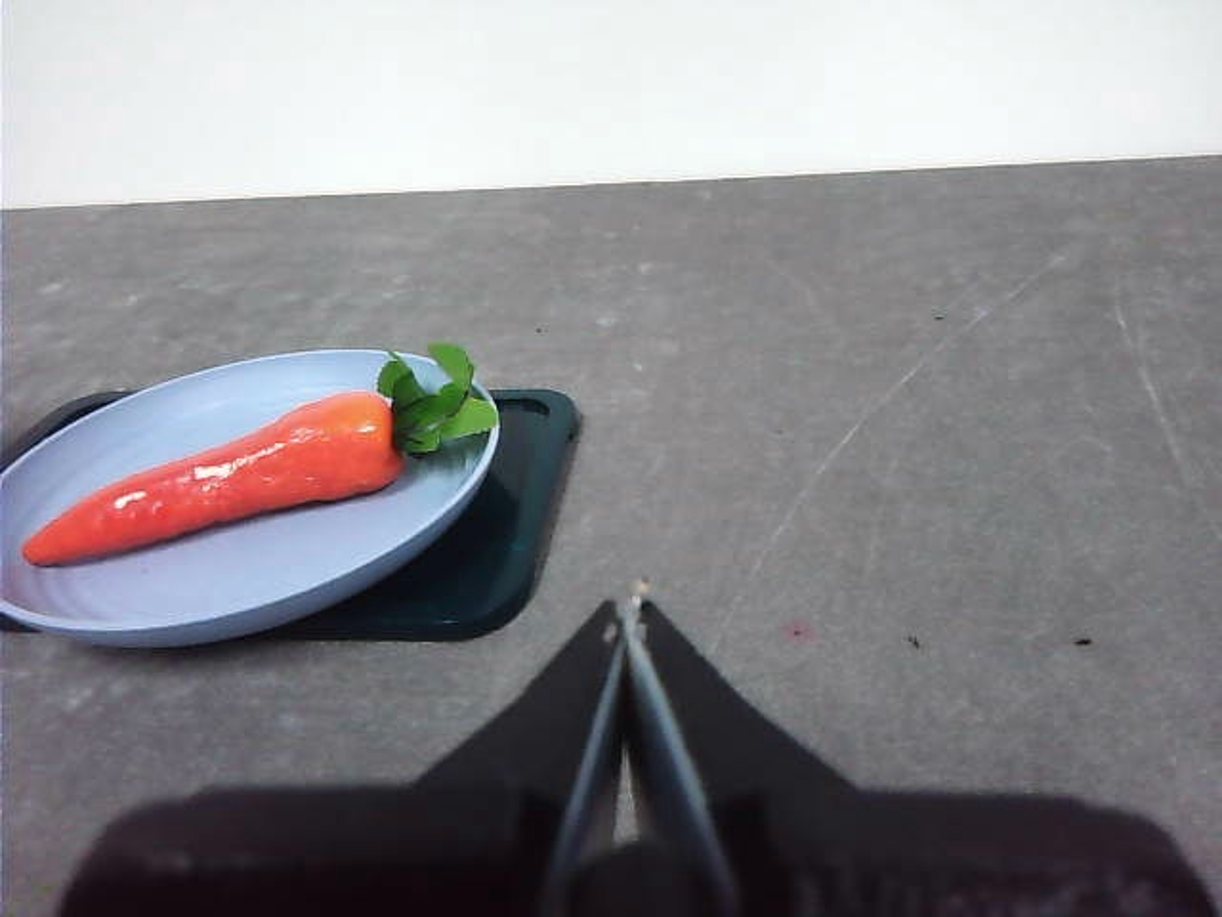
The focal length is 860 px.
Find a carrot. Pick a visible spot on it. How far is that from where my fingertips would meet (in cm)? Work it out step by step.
Where the fingertips would meet: pixel (633, 662), depth ≈ 12.3 cm
Carrot: pixel (337, 447), depth ≈ 33.1 cm
Forward = object depth − fingertip depth = 33.1 − 12.3 = 20.8 cm
Right of the fingertips ≈ -11.2 cm
Down from the fingertips ≈ -3.3 cm
Distance = √(forward² + right² + down²) = √(20.8² + (-11.2)² + (-3.3)²) = 23.9 cm
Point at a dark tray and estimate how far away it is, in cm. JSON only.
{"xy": [468, 583], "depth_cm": 31.0}
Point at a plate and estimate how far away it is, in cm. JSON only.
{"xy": [264, 572], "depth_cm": 31.8}
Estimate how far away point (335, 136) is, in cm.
71.7
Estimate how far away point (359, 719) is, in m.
0.269
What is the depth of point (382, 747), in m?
0.260
